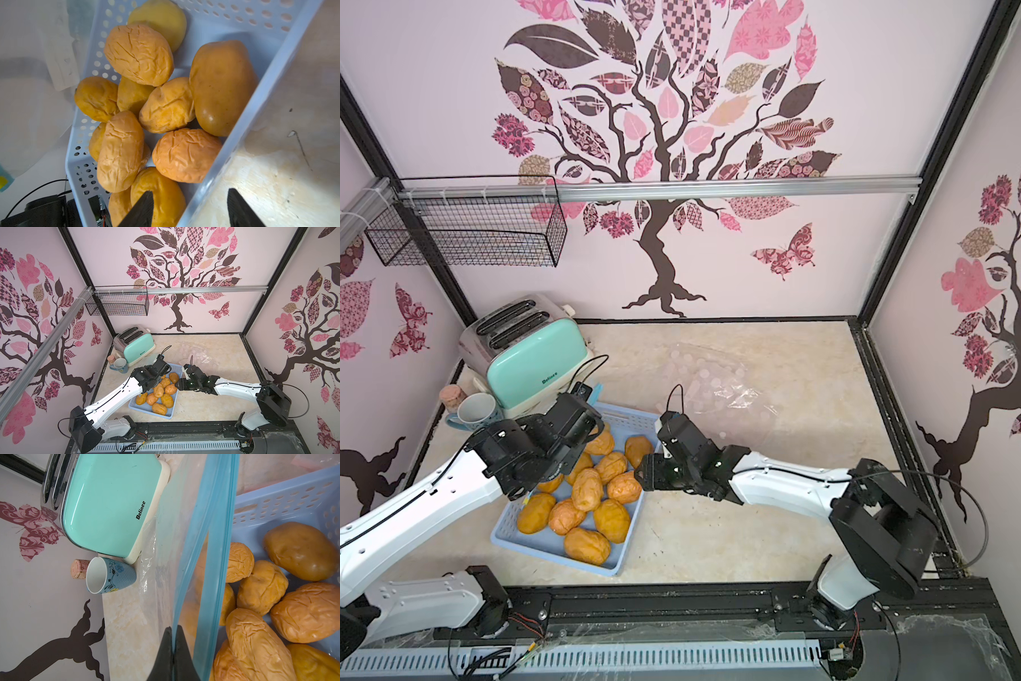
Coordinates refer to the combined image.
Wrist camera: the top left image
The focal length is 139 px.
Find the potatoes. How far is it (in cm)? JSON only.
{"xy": [185, 154], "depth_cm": 13.8}
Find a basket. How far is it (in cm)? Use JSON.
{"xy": [264, 86], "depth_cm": 7.1}
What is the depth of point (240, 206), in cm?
7.6
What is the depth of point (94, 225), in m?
0.216
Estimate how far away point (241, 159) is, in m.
0.157
